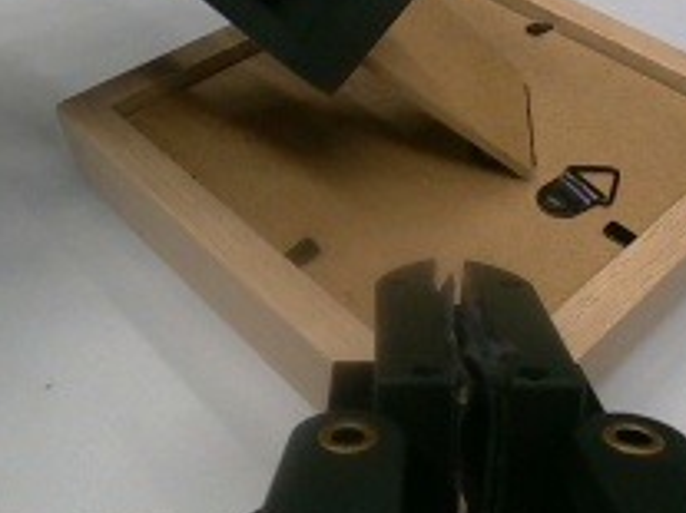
Figure out whether the surface at <352, 352> or the surface at <449, 21> is nearer the camera.
[A] the surface at <352, 352>
[B] the surface at <449, 21>
[A]
How far back from the lens is the surface at <1, 474>?
[A] 10.2 in
[B] 5.4 in
[B]
How far from the surface at <628, 153> is the surface at <1, 474>?
[A] 3.0 in
[B] 5.5 in
[B]
Measure the surface at <618, 64> to the surface at <352, 352>, straight line.
[A] 4.6 in
[B] 3.2 in
[A]
